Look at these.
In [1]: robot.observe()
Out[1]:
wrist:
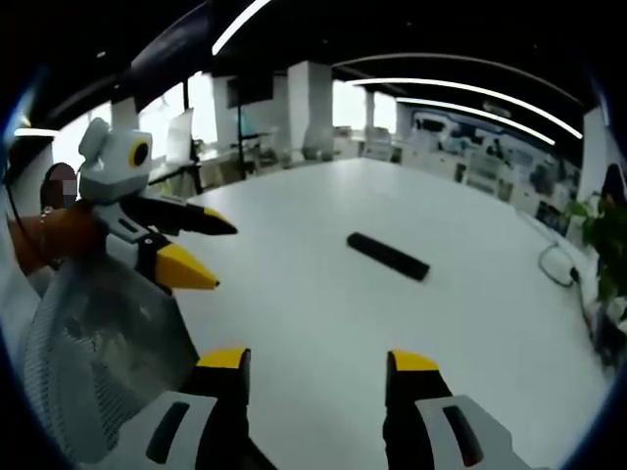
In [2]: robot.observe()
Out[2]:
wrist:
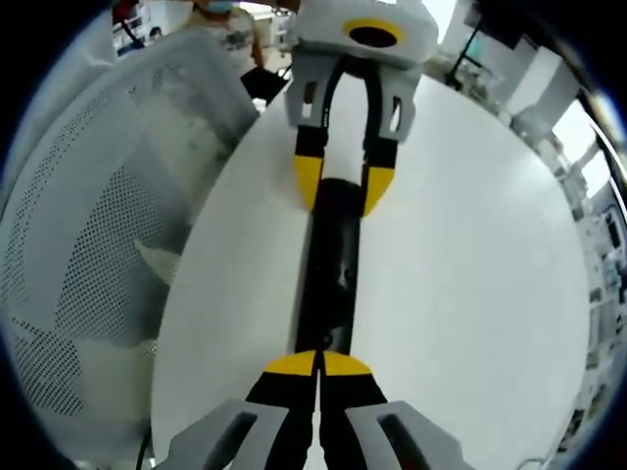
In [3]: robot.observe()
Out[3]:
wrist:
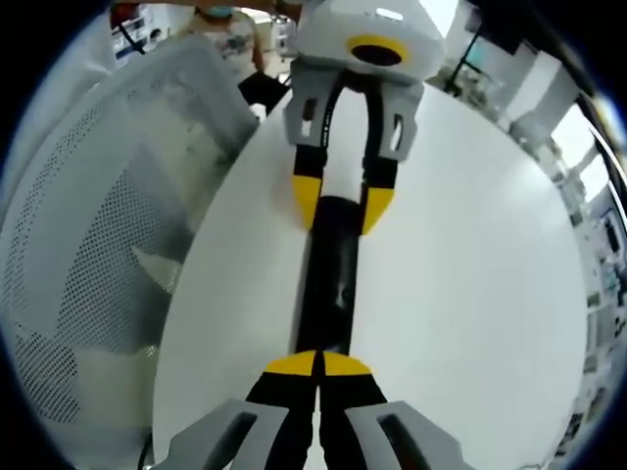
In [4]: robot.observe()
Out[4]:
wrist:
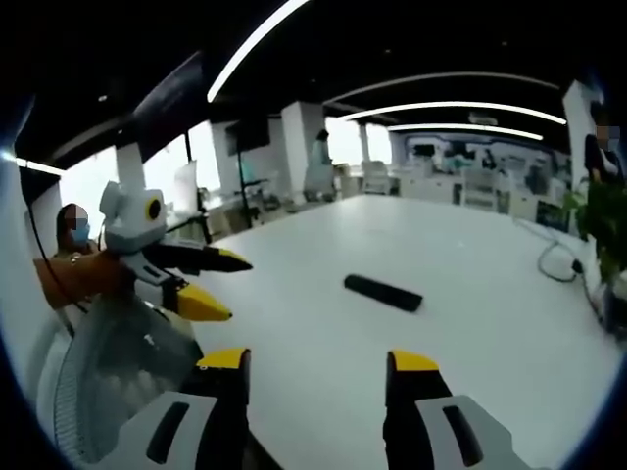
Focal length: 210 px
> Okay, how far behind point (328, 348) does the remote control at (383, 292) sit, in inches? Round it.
around 3 inches
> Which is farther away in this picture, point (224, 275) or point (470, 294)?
point (224, 275)
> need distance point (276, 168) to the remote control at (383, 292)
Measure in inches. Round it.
around 136 inches
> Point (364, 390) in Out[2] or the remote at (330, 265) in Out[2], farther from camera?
the remote at (330, 265) in Out[2]
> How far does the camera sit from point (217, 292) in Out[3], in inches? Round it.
around 6 inches
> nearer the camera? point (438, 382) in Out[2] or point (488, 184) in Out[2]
point (438, 382) in Out[2]
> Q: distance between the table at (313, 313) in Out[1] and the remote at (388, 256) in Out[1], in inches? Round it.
around 6 inches
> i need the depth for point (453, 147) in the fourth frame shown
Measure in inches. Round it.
around 118 inches
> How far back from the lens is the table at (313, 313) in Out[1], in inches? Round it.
around 10 inches
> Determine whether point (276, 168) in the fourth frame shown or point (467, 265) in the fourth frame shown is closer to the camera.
point (467, 265) in the fourth frame shown
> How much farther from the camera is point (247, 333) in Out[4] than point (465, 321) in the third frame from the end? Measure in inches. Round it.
6 inches
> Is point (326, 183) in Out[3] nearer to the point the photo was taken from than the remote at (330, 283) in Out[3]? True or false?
false
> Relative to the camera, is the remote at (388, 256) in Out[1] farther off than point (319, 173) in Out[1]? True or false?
false
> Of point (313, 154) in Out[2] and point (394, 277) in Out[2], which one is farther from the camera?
point (394, 277) in Out[2]
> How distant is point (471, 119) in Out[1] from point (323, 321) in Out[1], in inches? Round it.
around 173 inches
